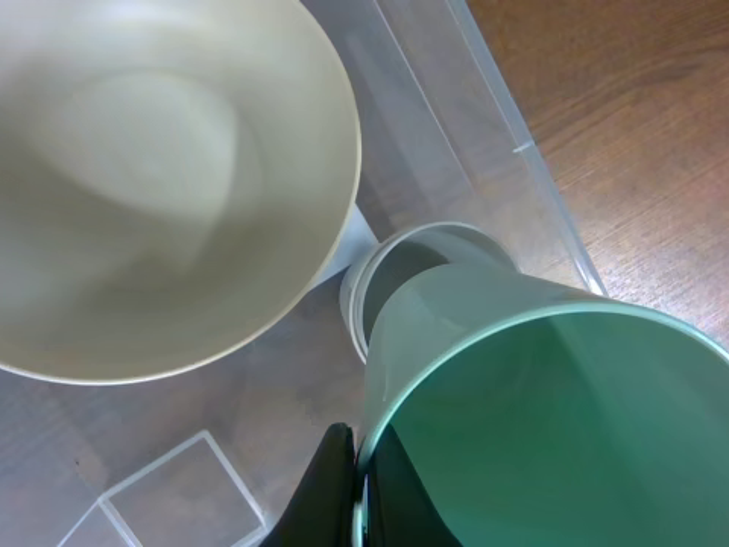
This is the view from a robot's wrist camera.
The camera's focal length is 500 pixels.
[INFO] sensor-to-pixel <155, 239> distance: 10 in
[INFO] pixel <155, 239> ↔ pixel <538, 271> distance: 10 in
[INFO] pixel <312, 66> distance from lens: 9 in
[INFO] pixel <374, 436> → pixel <312, 66> length: 8 in
